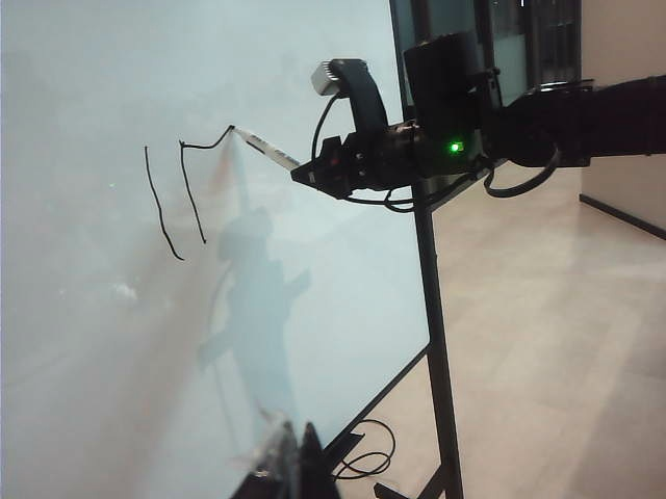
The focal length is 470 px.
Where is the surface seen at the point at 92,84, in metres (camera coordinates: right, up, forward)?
(-0.234, 0.155, 0.444)

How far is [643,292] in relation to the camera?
89.08 inches

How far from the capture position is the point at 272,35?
23.45 inches

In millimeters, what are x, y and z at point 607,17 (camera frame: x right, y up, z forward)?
(1517, 1339, 2707)

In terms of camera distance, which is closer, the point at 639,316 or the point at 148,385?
the point at 148,385

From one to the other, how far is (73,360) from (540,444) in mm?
1511

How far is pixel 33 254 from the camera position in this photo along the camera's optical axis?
423mm

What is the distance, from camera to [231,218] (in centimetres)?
57.8

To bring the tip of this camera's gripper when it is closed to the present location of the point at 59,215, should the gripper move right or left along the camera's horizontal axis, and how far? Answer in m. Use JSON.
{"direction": "left", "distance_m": 0.249}

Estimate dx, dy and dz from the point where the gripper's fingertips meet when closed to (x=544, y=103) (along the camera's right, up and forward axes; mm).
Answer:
(160, 148, 259)

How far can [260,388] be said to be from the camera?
64.6 centimetres

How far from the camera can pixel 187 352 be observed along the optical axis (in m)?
0.554

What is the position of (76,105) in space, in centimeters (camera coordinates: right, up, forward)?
(-24.4, 13.3, 43.6)

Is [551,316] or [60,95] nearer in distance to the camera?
[60,95]

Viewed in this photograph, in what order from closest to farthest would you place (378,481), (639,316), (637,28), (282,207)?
(282,207)
(378,481)
(639,316)
(637,28)

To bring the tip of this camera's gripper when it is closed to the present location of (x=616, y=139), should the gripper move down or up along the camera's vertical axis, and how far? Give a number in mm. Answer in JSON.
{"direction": "up", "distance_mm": 116}

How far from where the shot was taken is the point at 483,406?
5.763 feet

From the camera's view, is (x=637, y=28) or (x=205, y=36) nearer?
(x=205, y=36)

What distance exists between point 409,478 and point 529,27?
4265 millimetres

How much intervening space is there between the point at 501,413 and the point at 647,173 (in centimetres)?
194.6

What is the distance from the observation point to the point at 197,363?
1.854ft

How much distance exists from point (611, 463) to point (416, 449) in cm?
59.2

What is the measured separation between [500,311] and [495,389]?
1.987 feet

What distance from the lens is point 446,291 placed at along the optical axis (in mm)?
2655

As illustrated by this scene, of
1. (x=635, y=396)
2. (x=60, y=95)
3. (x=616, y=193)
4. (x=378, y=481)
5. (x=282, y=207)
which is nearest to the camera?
(x=60, y=95)

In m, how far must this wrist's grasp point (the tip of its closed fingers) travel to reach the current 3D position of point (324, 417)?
0.698

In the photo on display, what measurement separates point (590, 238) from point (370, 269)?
2583 millimetres
